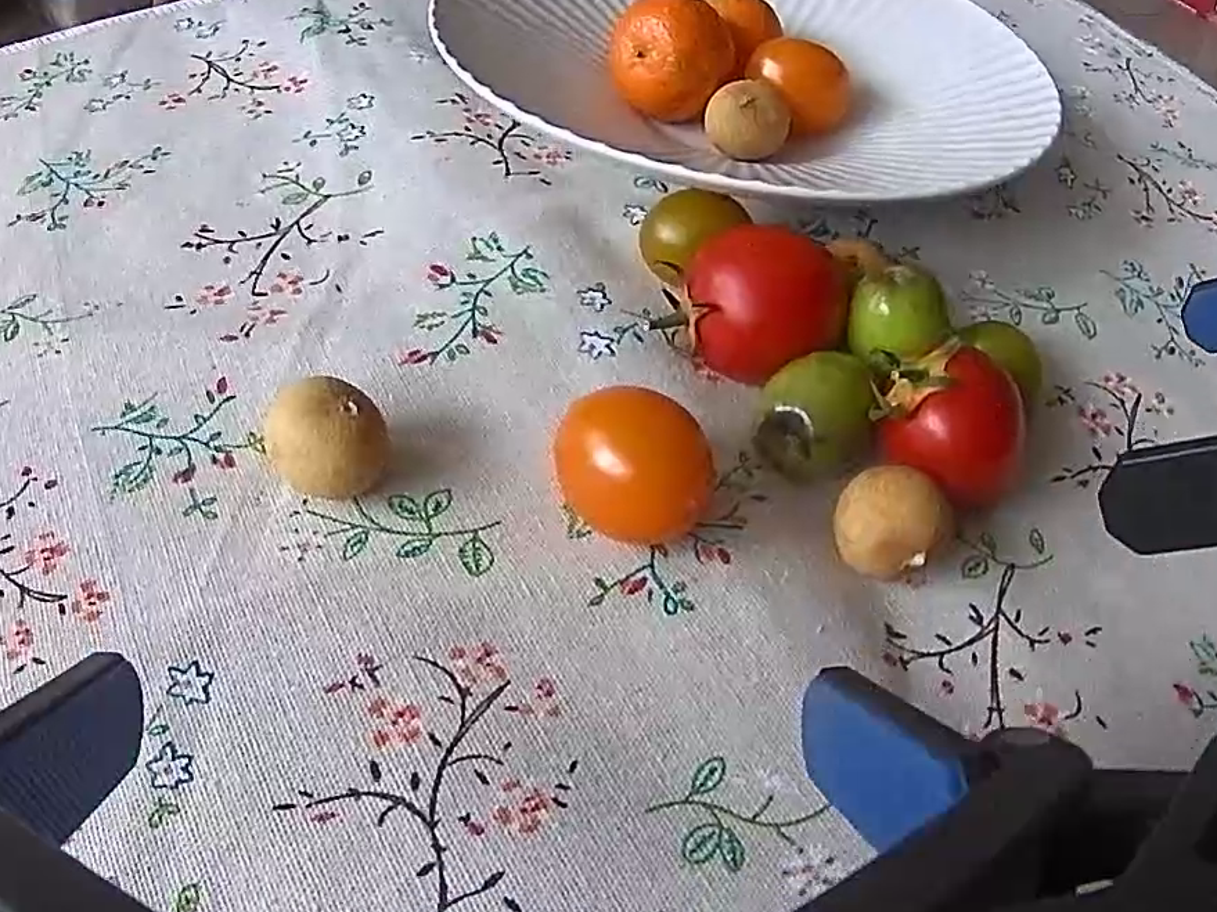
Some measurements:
Operator: In which direction, right or left, would the green fruit @ (816, 425) travel across the frame if it were taken away from the middle?
1. right
2. left
Robot: 1
Operator: Is the green fruit @ (816, 425) neither left of the centre nor in the exact middle of the photo?
1. yes
2. no
Robot: 1
Operator: Sweeping your eyes across the image from left to right, which do you reach first, the red tomato @ (961, 431) or the large orange @ (669, 43)?
1. the large orange
2. the red tomato
Robot: 1
Operator: Would the smaller orange tomato @ (630, 456) lead if the large orange @ (669, 43) and the smaller orange tomato @ (630, 456) got reeled in toward the camera together?
1. no
2. yes
Robot: 2
Operator: If this photo were printed mirror-reversed across a two-page spread, which page would the red tomato @ (961, 431) be on, right or left?
1. right
2. left
Robot: 2
